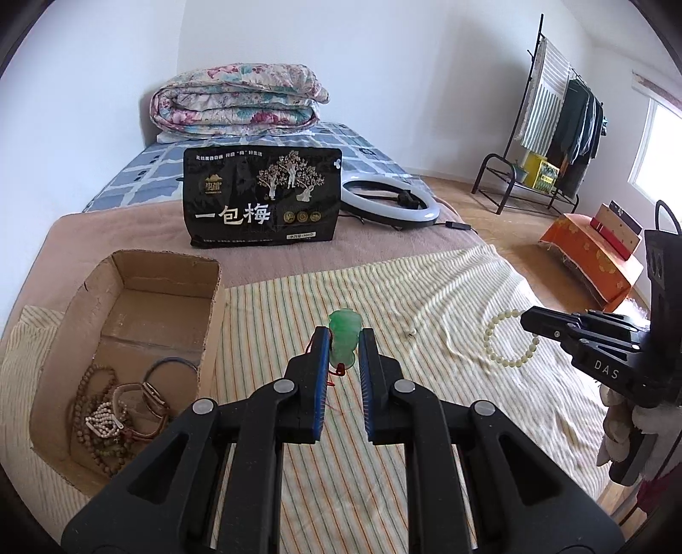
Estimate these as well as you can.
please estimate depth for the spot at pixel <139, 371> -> 7.6 inches
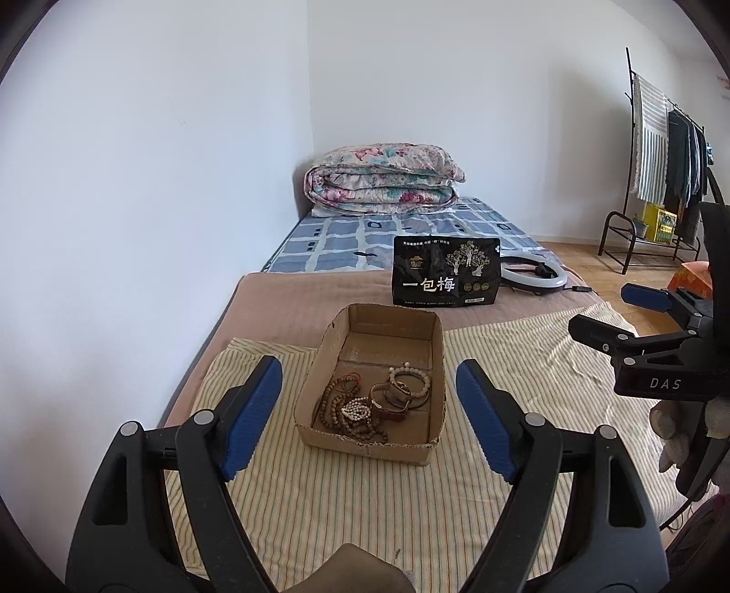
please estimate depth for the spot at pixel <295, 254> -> 36.0 inches
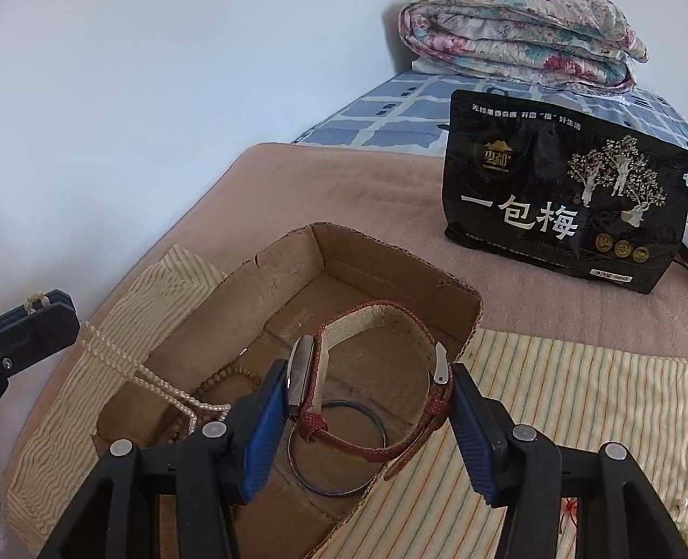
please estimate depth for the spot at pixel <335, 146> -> 22.1 inches
